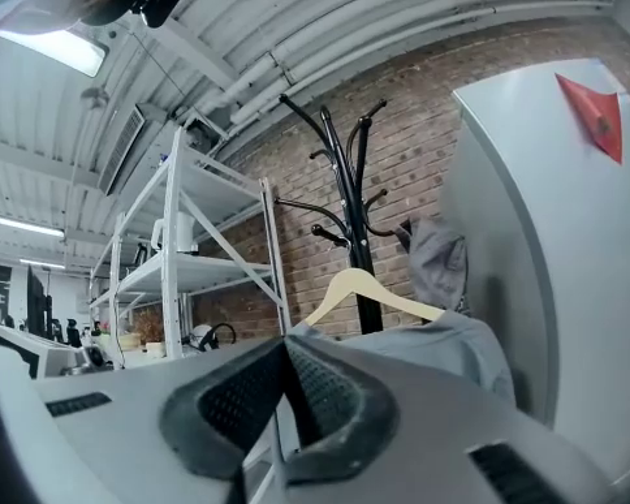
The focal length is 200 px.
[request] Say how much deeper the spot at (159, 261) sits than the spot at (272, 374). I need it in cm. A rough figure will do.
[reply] 45
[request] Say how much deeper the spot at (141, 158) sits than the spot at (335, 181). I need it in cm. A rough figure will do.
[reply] 20
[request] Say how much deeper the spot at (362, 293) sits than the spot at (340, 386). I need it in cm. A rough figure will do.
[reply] 31
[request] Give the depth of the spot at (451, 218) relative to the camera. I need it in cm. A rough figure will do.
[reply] 66
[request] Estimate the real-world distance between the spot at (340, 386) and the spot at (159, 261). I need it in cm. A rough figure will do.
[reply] 71
